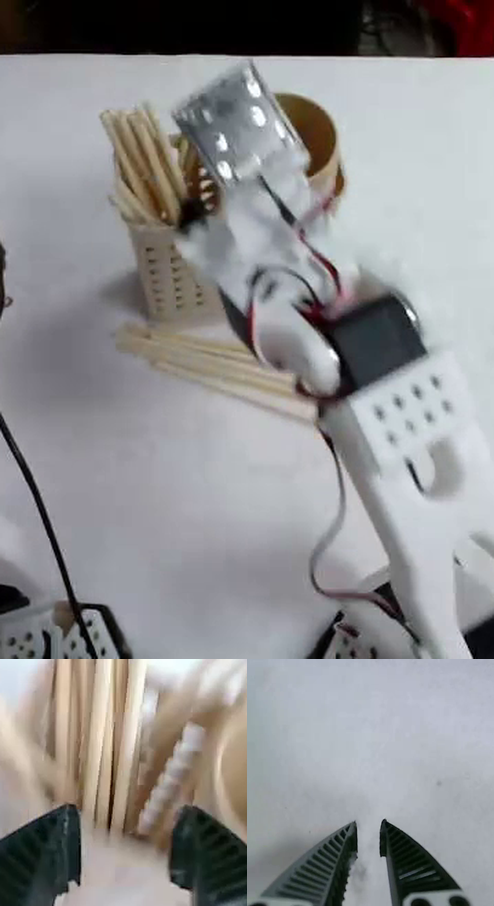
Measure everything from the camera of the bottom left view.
Is it the case that the point at (23, 880) lies farther from the camera than the upright chopsticks located at (102, 700)? Write 1 for yes and 0 for no.
0
Depth reading at the point at (5, 853) in metres? Just the number.
0.113
depth of the point at (190, 667)
I need it in metres. Just the number.
0.408
Q: distance between the upright chopsticks located at (102, 700) and the point at (126, 667) in metres? Just the number.
0.014
